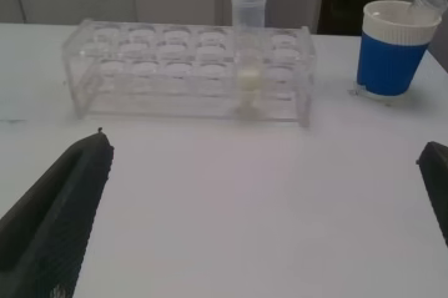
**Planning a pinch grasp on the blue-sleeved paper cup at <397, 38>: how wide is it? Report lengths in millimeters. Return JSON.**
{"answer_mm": 64}

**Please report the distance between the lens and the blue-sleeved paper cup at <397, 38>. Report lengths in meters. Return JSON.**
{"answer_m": 0.405}

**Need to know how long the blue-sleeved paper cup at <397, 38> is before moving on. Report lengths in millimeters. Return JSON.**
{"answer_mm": 107}

